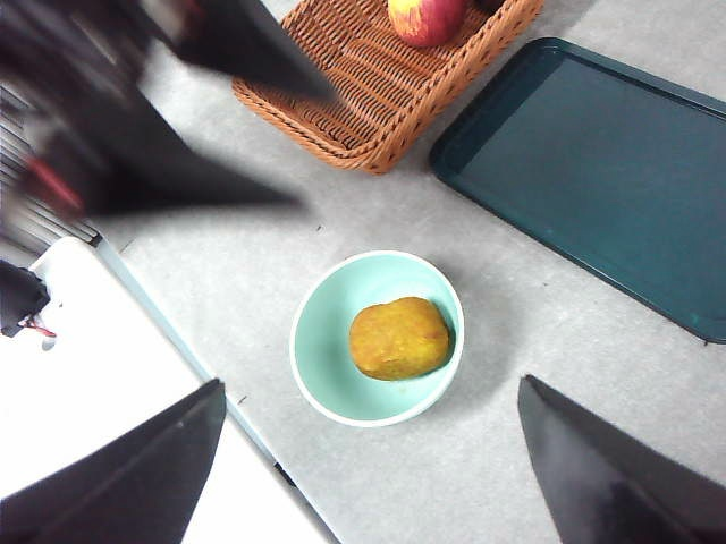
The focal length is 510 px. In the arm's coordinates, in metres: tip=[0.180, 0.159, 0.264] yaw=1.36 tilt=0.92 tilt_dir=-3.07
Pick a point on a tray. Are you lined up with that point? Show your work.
Tray: at (598, 155)
Spot straight below the gripper: (501, 494)
Error right in the picture ≈ 0.102 m
Error up in the picture ≈ 0.237 m
Picture right, in the arm's axes = (cos(yaw), sin(yaw)) = (cos(1.36), sin(1.36)) = (0.209, 0.978)
Picture up, in the arm's axes = (-sin(yaw), cos(yaw)) = (-0.978, 0.209)
Move = error right × picture right + error up × picture up = 0.102 × (0.209, 0.978) + 0.237 × (-0.978, 0.209) = (-0.210, 0.149) m
New position = tip + move = (0.180, 0.159) + (-0.210, 0.149) = (-0.030, 0.308) m
Distance to move = √((-0.210)² + 0.149²) = 0.257 m
Lined up (within 0.02 m)? 0.257 ≥ 0.02, so no
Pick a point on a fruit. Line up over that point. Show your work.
Fruit: at (399, 337)
Spot straight below the gripper: (501, 494)
Error right in the picture ≈ -0.049 m
Error up in the picture ≈ 0.093 m
Picture right, in the arm's axes = (cos(yaw), sin(yaw)) = (cos(1.36), sin(1.36)) = (0.209, 0.978)
Picture up, in the arm's axes = (-sin(yaw), cos(yaw)) = (-0.978, 0.209)
Move = error right × picture right + error up × picture up = -0.049 × (0.209, 0.978) + 0.093 × (-0.978, 0.209) = (-0.101, -0.028) m
New position = tip + move = (0.180, 0.159) + (-0.101, -0.028) = (0.079, 0.131) m
Distance to move = √((-0.101)² + (-0.028)²) = 0.105 m
Lined up before the move (within 0.02 m)? 0.105 ≥ 0.02, so no
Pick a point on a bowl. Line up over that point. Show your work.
Bowl: at (369, 278)
Spot straight below the gripper: (501, 494)
Error right in the picture ≈ -0.076 m
Error up in the picture ≈ 0.147 m
Picture right, in the arm's axes = (cos(yaw), sin(yaw)) = (cos(1.36), sin(1.36)) = (0.209, 0.978)
Picture up, in the arm's axes = (-sin(yaw), cos(yaw)) = (-0.978, 0.209)
Move = error right × picture right + error up × picture up = -0.076 × (0.209, 0.978) + 0.147 × (-0.978, 0.209) = (-0.160, -0.044) m
New position = tip + move = (0.180, 0.159) + (-0.160, -0.044) = (0.020, 0.115) m
Distance to move = √((-0.160)² + (-0.044)²) = 0.166 m
Lined up before the move (within 0.02 m)? 0.166 ≥ 0.02, so no
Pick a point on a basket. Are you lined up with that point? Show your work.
Basket: at (394, 85)
Spot straight below the gripper: (501, 494)
Error right in the picture ≈ -0.055 m
Error up in the picture ≈ 0.353 m
Picture right, in the arm's axes = (cos(yaw), sin(yaw)) = (cos(1.36), sin(1.36)) = (0.209, 0.978)
Picture up, in the arm's axes = (-sin(yaw), cos(yaw)) = (-0.978, 0.209)
Move = error right × picture right + error up × picture up = -0.055 × (0.209, 0.978) + 0.353 × (-0.978, 0.209) = (-0.357, 0.020) m
New position = tip + move = (0.180, 0.159) + (-0.357, 0.020) = (-0.177, 0.179) m
Distance to move = √((-0.357)² + 0.020²) = 0.358 m
Lined up (within 0.02 m)? 0.358 ≥ 0.02, so no
